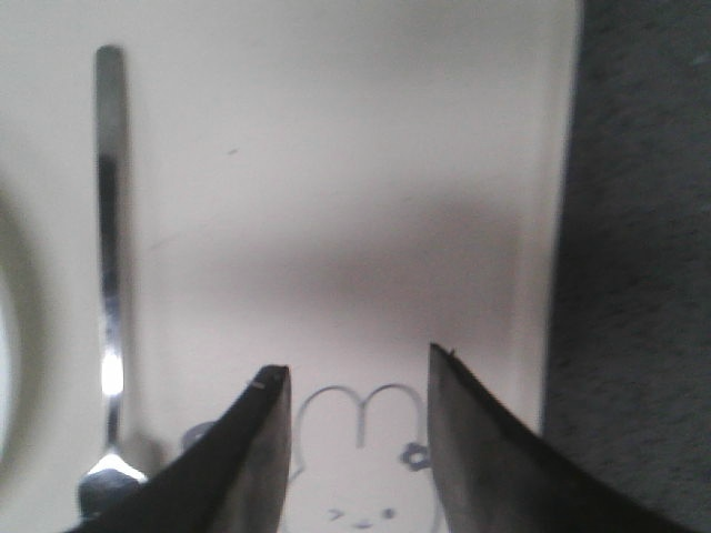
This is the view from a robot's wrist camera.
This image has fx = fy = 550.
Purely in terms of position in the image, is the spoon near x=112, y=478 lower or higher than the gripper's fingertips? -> Lower.
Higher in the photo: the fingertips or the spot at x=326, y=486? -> The fingertips.
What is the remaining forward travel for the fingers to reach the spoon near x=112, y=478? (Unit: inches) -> Approx. 2.1 in.
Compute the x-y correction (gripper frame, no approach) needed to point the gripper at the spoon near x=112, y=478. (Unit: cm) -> Left: 8.6 cm / down: 6.9 cm.
